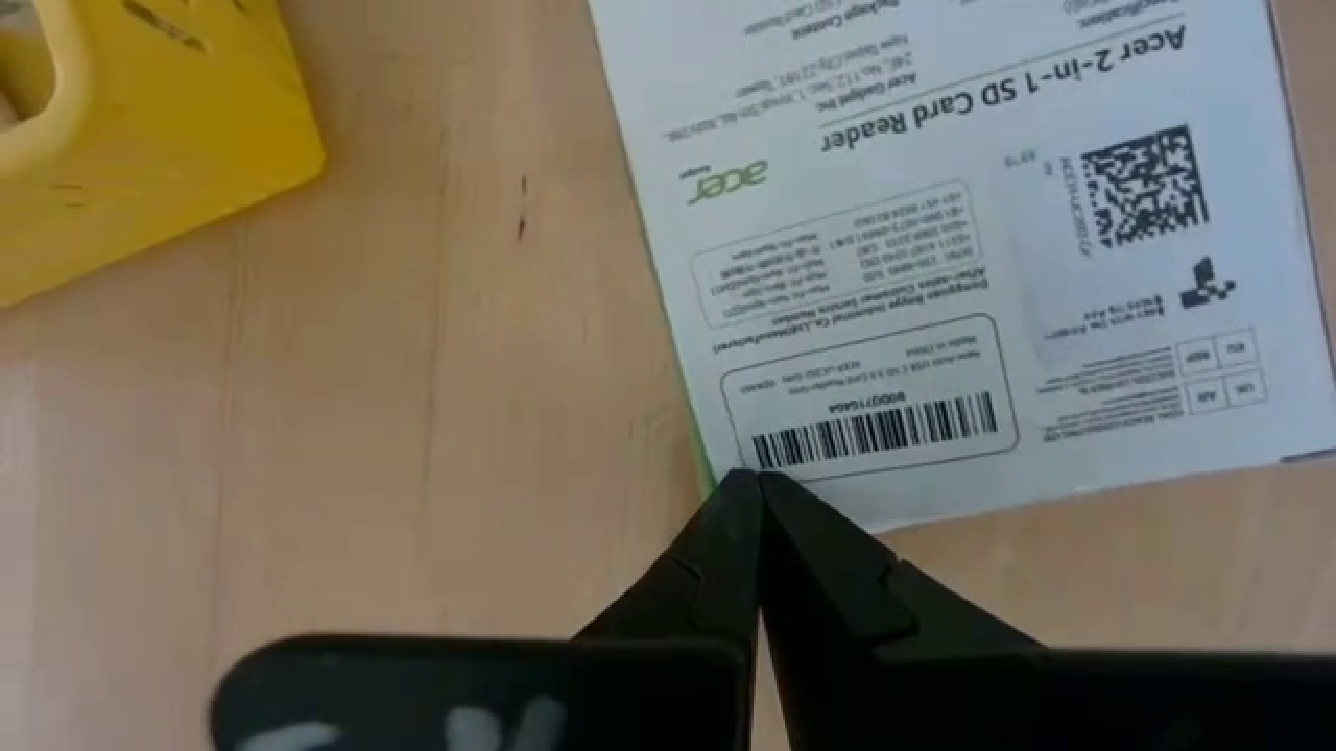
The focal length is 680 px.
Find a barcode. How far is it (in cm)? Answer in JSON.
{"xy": [957, 418], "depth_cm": 9.2}
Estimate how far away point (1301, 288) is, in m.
0.083
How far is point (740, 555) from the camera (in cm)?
7.4
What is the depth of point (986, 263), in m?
0.089
